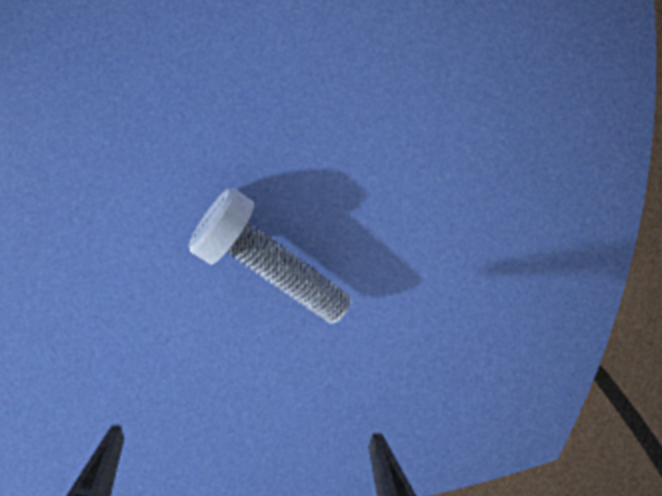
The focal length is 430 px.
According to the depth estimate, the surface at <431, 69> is 16.9 centimetres from the camera.
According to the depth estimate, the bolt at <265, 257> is 16.8 centimetres from the camera.
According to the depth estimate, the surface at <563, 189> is 20.4 centimetres from the camera.
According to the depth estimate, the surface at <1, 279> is 17.1 centimetres from the camera.
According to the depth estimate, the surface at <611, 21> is 16.9 centimetres from the camera.
